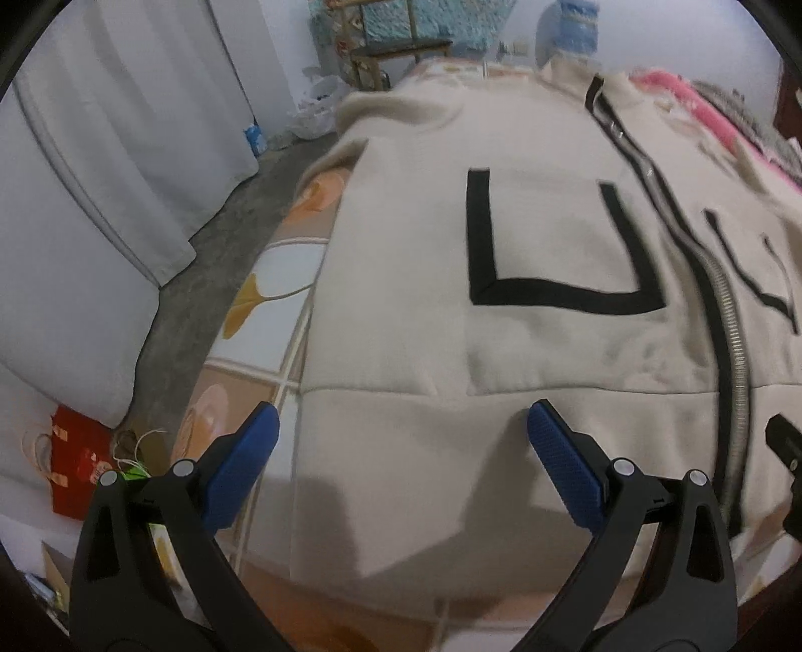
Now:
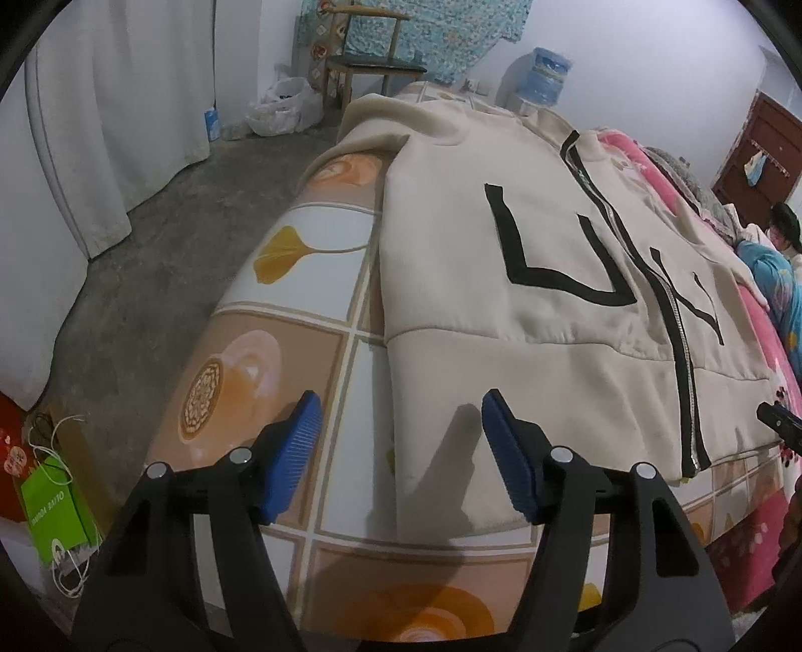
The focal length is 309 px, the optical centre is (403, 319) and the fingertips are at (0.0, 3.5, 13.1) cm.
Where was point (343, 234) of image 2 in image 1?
[293, 275]
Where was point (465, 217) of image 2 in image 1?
[426, 225]
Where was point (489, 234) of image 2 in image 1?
[455, 241]
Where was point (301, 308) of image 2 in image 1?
[247, 361]
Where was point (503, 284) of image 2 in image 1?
[460, 309]
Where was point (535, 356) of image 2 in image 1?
[472, 413]
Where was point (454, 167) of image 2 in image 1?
[433, 159]
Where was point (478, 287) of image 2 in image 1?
[416, 321]
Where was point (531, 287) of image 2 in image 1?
[501, 306]
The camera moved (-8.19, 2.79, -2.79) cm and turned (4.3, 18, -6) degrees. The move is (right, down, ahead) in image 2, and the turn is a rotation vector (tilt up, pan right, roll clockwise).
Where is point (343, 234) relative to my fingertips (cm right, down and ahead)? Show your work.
Match in image 1: (293, 275)
Lens distortion: small
Without the rotation = (293, 275) rotated by (-4.3, -18, 6) degrees = (173, 274)
Shift in x = 173 - 343 = -170 px
Pixels from centre = 173 - 403 = -230 px
Depth = (focal length × move right - pixels from centre × move ahead) / shift = (309 × (-8.19) - (-230) × (-2.79)) / (-170) = (-2530.71 - 641.7) / (-170) = -3172.41 / (-170) = 18.7 cm
Right of the camera ≈ -3.7 cm
Down from the camera ≈ -5.3 cm
From the fingertips = (right, down, depth) - fingertips = (-3.7, -5.3, 18.7) - (0.0, 3.5, 13.1) = (-3.7, -8.8, 5.6) cm
Between the fingers? no
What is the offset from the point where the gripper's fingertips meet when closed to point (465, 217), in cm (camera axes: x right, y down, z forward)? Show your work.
Match in image 1: (426, 225)
Lens distortion: small
Without the rotation = (426, 225) rotated by (-4.3, -18, 6) degrees = (337, 246)
Shift in x = 337 - 465 = -128 px
Pixels from centre = 337 - 403 = -66 px
Depth = (focal length × move right - pixels from centre × move ahead) / shift = (309 × (-8.19) - (-66) × (-2.79)) / (-128) = (-2530.71 - 184.14) / (-128) = -2714.85 / (-128) = 21.2 cm
Right of the camera ≈ 4.5 cm
Down from the camera ≈ -7.4 cm
From the fingertips = (right, down, depth) - fingertips = (4.5, -7.4, 21.2) - (0.0, 3.5, 13.1) = (4.5, -10.9, 8.1) cm
Between the fingers? no
